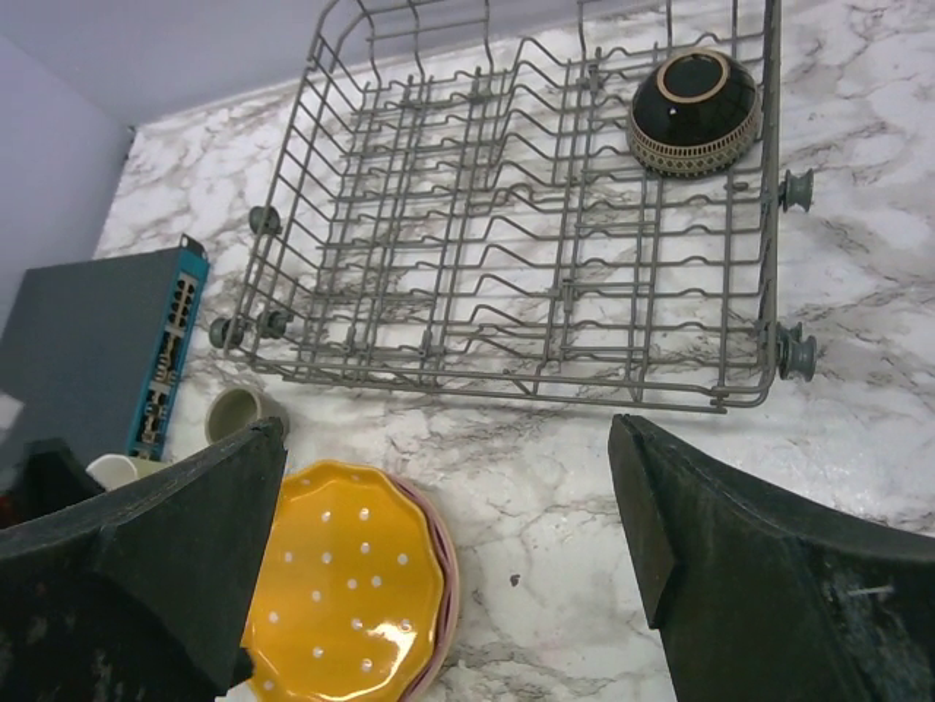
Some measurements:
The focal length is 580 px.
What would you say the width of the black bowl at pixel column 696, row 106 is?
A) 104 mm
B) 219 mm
A)

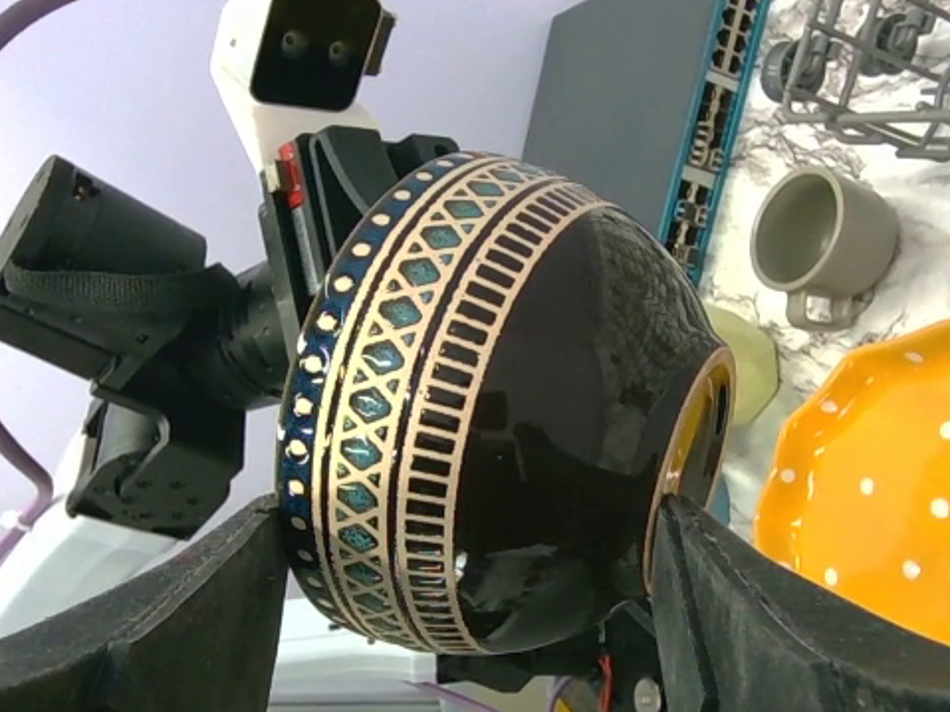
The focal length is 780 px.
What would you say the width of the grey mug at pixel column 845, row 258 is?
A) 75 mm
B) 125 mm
A)

